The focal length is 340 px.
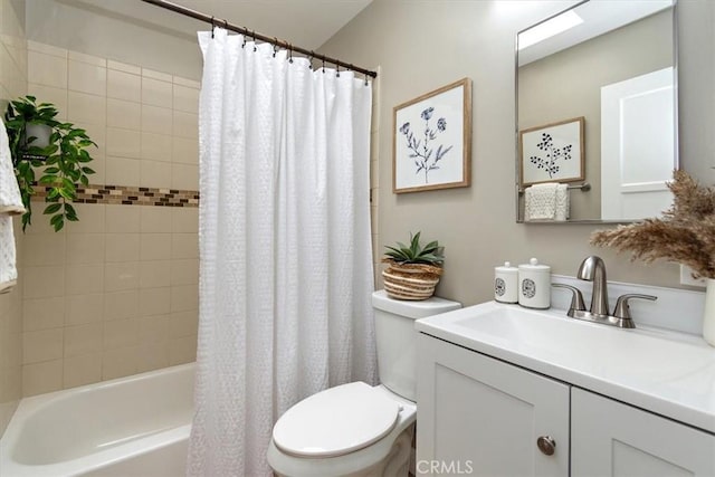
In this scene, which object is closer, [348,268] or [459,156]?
[459,156]

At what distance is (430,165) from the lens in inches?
61.1

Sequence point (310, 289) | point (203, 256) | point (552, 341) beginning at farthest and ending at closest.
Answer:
point (310, 289) > point (203, 256) > point (552, 341)

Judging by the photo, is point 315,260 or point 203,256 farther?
point 315,260

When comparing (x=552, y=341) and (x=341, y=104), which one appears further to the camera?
(x=341, y=104)

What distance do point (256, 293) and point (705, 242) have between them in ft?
4.57

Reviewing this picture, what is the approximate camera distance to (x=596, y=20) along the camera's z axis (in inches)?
42.0

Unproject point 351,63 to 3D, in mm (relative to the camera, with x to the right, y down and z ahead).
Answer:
(-37, -1063, 2059)

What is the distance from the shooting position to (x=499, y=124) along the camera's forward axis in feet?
4.25

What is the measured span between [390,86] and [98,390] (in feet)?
7.18

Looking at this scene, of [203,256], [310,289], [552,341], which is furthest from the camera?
[310,289]

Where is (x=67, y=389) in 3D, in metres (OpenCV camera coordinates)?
(-1.48, 0.77, 1.73)

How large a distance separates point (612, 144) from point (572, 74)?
0.28 meters

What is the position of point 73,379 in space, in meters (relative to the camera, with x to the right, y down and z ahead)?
(-1.46, 0.73, 1.75)

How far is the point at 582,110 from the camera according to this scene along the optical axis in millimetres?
1088

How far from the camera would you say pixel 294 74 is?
154cm

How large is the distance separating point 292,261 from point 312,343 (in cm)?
40

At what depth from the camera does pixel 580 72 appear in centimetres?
110

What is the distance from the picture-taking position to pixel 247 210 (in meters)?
1.42

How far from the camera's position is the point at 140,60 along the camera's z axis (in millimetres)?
1929

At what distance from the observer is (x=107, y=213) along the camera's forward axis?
1831mm

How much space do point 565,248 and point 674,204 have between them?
0.31 meters

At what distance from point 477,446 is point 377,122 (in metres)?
1.55
